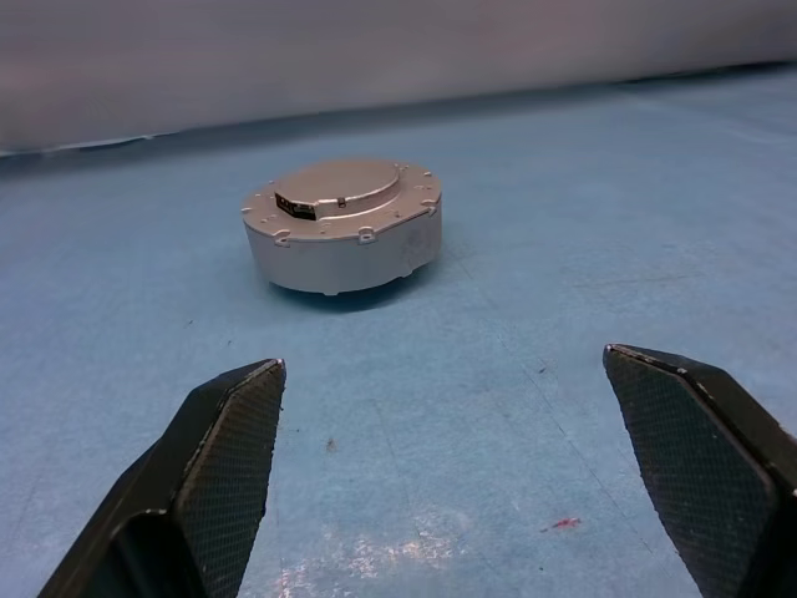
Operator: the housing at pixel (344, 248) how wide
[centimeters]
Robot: The housing at pixel (344, 248): about 9.6 cm.
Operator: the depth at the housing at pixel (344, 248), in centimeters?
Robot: It's about 22.6 cm away.
